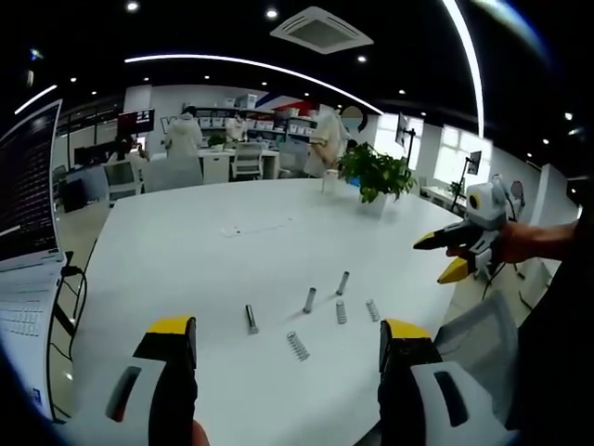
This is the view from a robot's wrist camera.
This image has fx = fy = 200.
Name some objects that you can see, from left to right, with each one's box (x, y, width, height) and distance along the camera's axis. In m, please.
- gray office chair: [143, 156, 60, 37], 1.089 m
- white desk cabinet: [203, 155, 27, 30], 2.702 m
- green potted plant: [208, 133, 18, 18], 3.146 m
- gray office chair: [232, 142, 32, 37], 2.945 m
- metal bolt: [245, 305, 14, 29], 0.298 m
- gray office chair: [278, 140, 30, 38], 2.597 m
- metal spring: [287, 332, 23, 29], 0.271 m
- metal spring: [336, 299, 11, 25], 0.346 m
- green potted plant: [340, 142, 76, 72], 0.783 m
- metal spring: [366, 299, 15, 22], 0.376 m
- green potted plant: [447, 181, 16, 15], 2.896 m

